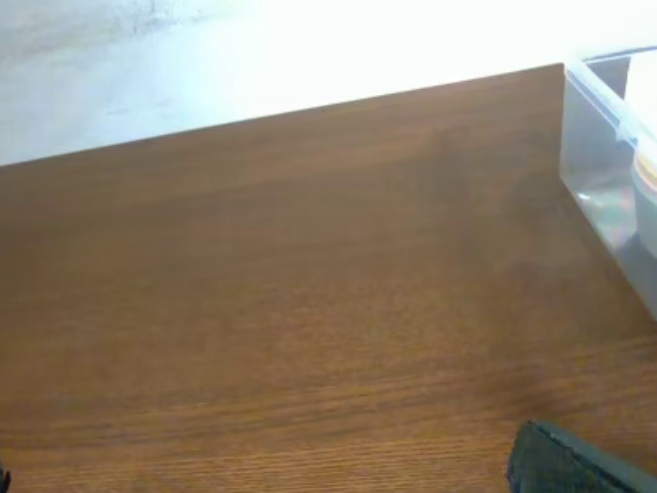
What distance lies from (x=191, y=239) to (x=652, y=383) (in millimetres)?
319

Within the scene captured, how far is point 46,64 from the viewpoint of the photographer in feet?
1.80

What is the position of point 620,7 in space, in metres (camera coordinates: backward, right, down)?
(-0.571, 0.286, -0.237)

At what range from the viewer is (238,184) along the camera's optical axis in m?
0.49

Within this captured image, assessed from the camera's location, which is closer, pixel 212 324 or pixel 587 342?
pixel 587 342

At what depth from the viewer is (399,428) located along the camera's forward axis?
0.898 feet

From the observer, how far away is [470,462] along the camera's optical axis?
0.26 m

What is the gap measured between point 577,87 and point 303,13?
295mm

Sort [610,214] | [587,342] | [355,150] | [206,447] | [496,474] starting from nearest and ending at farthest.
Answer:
[496,474], [206,447], [587,342], [610,214], [355,150]

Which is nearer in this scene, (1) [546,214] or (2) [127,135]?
(1) [546,214]

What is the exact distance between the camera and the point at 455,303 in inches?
13.30

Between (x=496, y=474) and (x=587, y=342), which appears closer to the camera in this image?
(x=496, y=474)

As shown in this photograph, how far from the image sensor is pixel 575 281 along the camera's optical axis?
0.34 metres

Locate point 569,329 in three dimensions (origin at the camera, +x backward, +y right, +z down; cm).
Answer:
(-31.2, 13.2, 4.6)

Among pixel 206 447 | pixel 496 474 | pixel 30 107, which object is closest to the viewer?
pixel 496 474

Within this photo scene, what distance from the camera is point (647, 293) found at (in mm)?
312

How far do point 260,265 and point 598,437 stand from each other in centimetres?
23.1

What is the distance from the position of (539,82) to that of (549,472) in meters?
0.55

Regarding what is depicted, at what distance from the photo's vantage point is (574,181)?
39.3cm

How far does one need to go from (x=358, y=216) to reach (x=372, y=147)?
0.11m

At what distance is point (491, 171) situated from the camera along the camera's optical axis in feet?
1.48

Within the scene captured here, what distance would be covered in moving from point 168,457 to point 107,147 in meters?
0.44

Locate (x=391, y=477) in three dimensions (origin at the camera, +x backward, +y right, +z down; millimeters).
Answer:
(-253, 29, 109)
